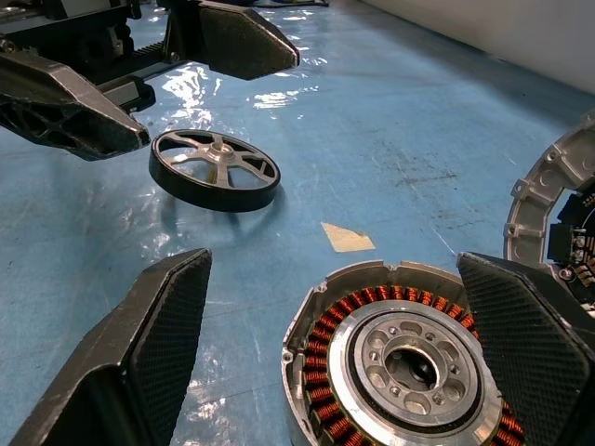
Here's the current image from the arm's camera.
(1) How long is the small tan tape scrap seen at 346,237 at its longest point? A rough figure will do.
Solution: 3 cm.
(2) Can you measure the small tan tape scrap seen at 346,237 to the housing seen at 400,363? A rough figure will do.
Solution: My estimate is 10 cm.
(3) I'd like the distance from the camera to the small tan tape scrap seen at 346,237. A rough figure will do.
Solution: Close to 23 cm.
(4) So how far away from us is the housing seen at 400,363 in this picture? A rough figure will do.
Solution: Around 14 cm.
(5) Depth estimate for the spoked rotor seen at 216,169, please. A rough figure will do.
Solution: That's 23 cm.
